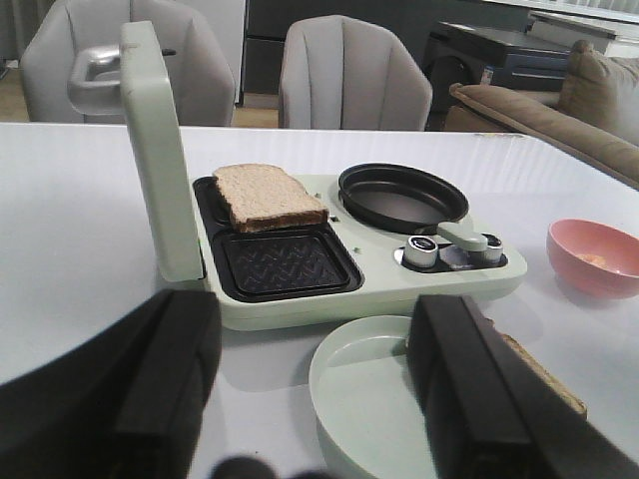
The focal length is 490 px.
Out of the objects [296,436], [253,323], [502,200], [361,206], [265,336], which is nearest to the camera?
[296,436]

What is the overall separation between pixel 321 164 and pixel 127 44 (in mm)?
490

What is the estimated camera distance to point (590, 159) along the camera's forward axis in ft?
4.850

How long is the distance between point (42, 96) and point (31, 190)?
600 millimetres

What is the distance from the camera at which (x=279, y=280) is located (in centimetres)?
45.4

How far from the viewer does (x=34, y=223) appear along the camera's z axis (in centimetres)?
58.0

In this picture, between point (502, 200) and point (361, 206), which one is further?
point (502, 200)

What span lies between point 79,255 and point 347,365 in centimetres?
31.6

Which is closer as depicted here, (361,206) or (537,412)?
(537,412)

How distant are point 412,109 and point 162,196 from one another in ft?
4.025

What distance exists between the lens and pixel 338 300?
443 mm

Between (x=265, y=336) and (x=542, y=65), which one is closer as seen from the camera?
(x=265, y=336)

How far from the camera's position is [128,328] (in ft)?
0.300

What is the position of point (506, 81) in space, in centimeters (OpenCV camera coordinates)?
(78.7, -57.5, 208.2)

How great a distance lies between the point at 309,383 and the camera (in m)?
0.386

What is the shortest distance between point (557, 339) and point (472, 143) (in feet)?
2.076

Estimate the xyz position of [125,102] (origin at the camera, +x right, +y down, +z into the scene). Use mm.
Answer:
(-123, -73, 311)

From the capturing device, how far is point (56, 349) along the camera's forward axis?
421mm

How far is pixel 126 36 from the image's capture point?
0.419m

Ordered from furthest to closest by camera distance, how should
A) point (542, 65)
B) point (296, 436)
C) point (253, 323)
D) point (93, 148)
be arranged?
point (542, 65), point (93, 148), point (253, 323), point (296, 436)

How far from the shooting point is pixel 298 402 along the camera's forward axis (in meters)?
0.405

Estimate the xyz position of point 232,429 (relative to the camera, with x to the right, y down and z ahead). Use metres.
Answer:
(-0.067, 0.161, 0.374)
